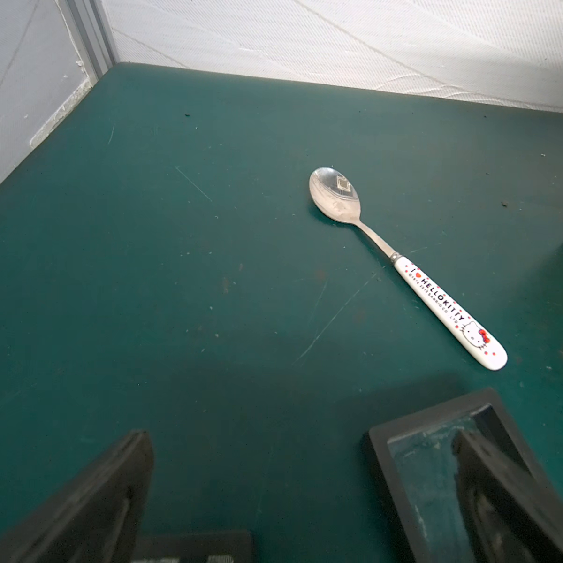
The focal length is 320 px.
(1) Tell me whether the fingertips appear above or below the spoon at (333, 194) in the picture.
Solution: Below.
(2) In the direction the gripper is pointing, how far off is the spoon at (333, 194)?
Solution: About 6.7 inches.
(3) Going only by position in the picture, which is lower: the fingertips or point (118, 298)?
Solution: The fingertips.
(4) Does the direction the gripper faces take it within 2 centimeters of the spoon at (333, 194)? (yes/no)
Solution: no
